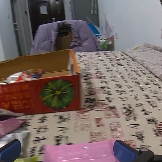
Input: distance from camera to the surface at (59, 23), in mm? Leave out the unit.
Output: 1144
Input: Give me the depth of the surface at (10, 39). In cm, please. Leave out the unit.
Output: 289.6
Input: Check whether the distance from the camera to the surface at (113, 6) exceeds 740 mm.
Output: yes
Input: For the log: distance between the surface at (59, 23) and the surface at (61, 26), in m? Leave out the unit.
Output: 0.031
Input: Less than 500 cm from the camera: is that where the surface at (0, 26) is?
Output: yes
